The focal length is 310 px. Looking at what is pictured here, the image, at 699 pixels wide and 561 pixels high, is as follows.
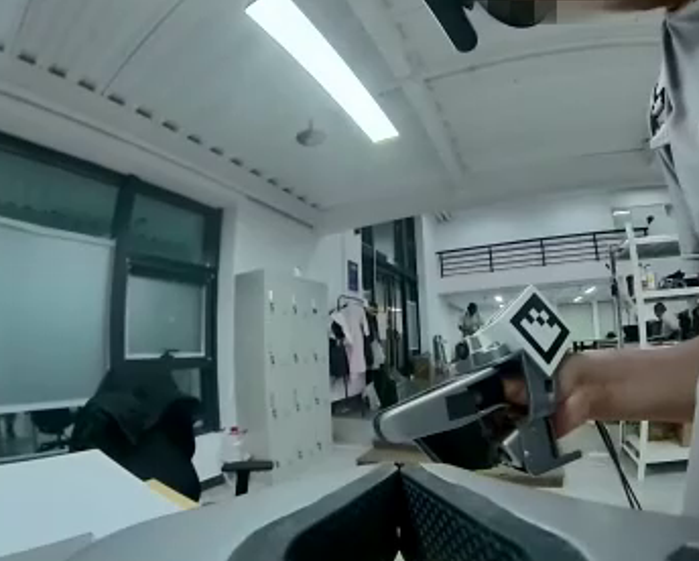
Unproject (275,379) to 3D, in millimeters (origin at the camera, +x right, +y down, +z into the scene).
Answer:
(-670, 858, 2637)

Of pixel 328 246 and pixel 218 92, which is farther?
pixel 328 246

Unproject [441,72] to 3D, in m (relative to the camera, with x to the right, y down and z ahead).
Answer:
(0.569, -1.417, 1.832)

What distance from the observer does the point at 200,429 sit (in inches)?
108.41

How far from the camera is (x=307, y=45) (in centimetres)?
133.5

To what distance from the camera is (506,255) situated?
15.961ft

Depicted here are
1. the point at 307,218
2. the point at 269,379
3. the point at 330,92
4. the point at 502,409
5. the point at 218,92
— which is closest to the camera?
the point at 502,409

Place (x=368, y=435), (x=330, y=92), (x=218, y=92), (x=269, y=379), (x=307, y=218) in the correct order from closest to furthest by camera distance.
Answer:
(x=330, y=92) → (x=218, y=92) → (x=269, y=379) → (x=368, y=435) → (x=307, y=218)

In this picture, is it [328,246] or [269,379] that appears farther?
[328,246]

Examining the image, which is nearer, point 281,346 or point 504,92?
point 504,92

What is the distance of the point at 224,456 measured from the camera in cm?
239.1

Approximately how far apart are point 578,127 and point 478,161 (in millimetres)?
1019

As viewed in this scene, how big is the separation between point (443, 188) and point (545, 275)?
2732 millimetres

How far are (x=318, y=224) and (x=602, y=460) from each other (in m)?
4.150

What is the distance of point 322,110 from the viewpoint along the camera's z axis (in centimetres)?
232.7

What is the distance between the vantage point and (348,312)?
156.42 inches

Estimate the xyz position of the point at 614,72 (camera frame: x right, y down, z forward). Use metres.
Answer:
(1.785, -1.567, 1.509)

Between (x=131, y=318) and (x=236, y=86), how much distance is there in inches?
76.72

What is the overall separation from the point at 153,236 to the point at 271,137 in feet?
4.513

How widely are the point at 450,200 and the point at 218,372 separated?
9.766 ft

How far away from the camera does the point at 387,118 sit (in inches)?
73.92

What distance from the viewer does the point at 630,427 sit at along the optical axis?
1.893 m

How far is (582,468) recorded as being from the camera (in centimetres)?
186.7
